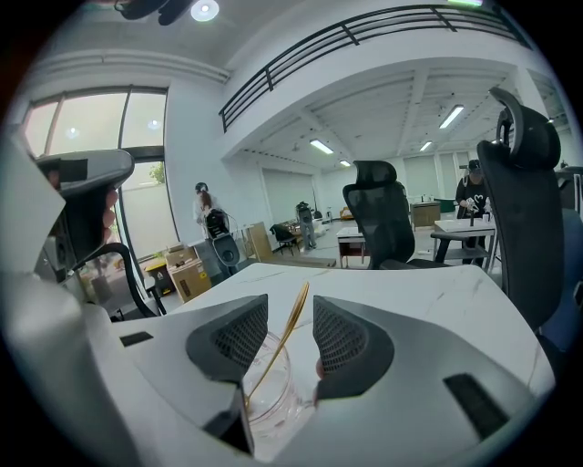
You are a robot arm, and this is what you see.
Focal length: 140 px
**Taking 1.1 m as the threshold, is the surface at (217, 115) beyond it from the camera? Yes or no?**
yes

